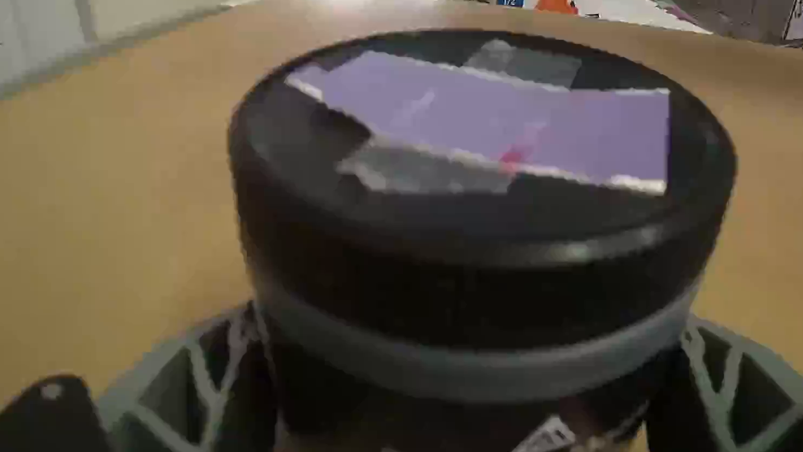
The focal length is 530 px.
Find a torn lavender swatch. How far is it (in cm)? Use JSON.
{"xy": [599, 138], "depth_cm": 7.5}
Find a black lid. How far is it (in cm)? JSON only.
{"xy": [551, 261], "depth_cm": 5.5}
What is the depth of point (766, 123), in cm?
27.0
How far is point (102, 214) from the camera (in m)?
0.17
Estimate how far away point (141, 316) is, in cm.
13.4
